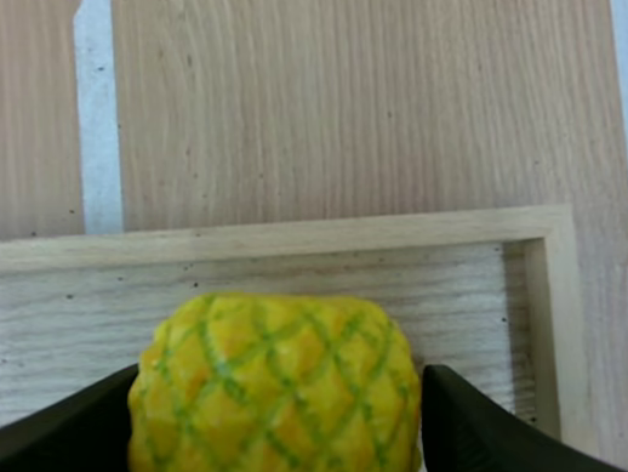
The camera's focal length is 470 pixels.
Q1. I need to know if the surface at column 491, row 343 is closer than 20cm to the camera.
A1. yep

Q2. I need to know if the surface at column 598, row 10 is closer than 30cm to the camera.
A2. yep

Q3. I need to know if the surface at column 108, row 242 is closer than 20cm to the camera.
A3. yep

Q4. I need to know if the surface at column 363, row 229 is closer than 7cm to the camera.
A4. nope

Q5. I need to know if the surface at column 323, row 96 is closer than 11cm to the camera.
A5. nope

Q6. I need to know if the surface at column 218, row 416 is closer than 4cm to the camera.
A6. nope

